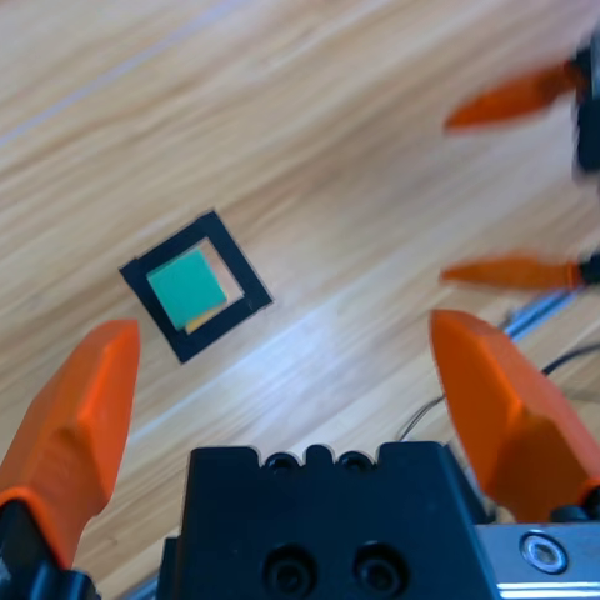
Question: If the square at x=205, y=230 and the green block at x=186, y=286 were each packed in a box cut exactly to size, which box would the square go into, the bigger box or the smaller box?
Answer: the bigger box

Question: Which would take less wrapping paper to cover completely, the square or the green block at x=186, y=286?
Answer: the green block

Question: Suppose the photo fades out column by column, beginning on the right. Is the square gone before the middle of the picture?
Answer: no

